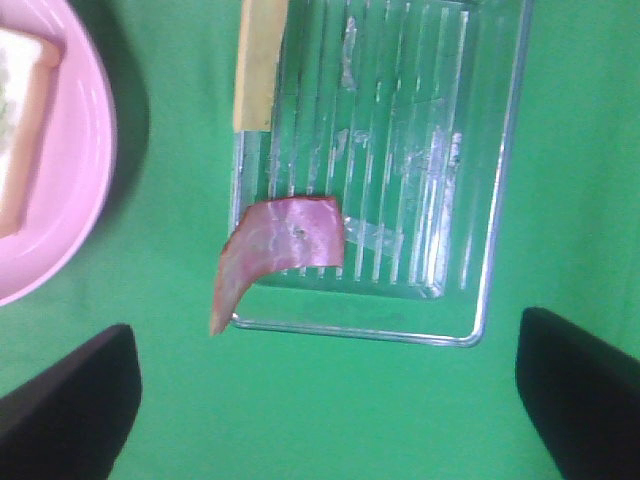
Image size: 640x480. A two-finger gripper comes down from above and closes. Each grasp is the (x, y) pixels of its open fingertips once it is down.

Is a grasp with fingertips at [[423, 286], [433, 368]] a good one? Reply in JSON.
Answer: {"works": true}

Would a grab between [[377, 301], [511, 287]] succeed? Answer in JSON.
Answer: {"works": false, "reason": "slips"}

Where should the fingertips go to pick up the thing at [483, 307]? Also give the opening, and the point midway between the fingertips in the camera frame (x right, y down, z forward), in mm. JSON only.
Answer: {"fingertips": [[416, 363], [419, 294]], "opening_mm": 42, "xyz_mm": [58, 63, 294]}

